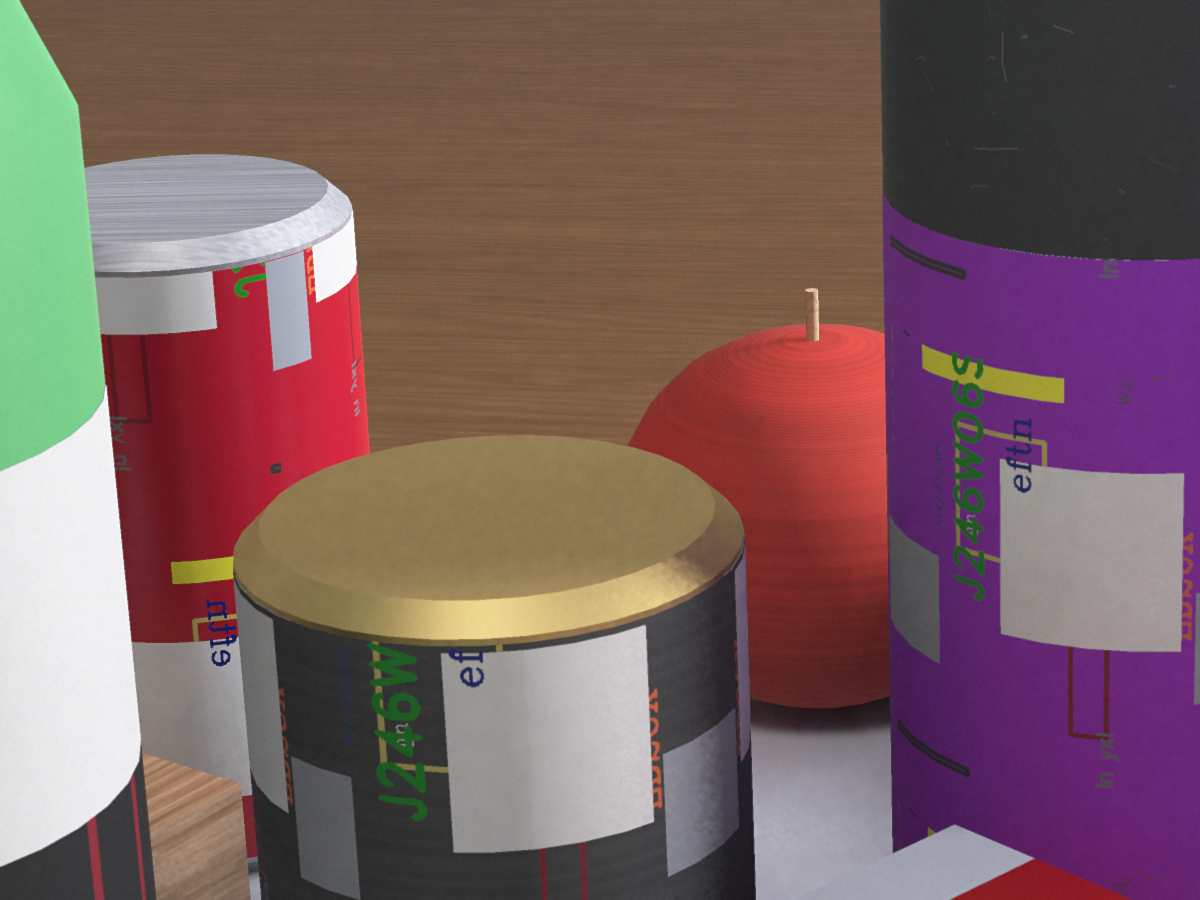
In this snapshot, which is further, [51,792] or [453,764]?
[453,764]

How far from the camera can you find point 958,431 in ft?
1.589

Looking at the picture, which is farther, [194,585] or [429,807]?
[194,585]

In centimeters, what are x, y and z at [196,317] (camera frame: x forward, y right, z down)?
(59.2, -7.0, -2.3)

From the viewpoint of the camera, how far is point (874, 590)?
652 mm

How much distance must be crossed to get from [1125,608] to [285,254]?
18.3 centimetres

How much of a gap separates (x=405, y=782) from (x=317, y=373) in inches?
5.98

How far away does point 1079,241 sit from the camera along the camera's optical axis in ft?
1.519

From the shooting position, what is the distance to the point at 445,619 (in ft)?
1.519

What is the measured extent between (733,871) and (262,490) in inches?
5.72

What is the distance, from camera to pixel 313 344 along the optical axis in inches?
23.88

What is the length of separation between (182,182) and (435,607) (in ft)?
0.607

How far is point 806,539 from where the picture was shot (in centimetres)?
64.9

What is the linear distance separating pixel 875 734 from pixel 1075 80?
24.6 cm

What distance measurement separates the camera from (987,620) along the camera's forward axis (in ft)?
1.608

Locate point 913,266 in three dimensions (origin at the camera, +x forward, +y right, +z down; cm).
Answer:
(48.5, 4.4, -2.6)

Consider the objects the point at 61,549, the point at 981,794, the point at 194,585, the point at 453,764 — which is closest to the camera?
the point at 61,549

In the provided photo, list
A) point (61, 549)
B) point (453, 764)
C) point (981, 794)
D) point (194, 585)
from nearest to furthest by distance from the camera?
point (61, 549), point (453, 764), point (981, 794), point (194, 585)

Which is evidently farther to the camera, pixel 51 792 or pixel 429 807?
pixel 429 807

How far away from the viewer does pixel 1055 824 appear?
0.494 meters

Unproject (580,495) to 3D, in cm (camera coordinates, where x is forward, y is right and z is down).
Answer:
(50.0, -0.3, 0.7)

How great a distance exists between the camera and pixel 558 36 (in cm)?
398.7

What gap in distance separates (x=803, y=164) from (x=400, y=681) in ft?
9.762
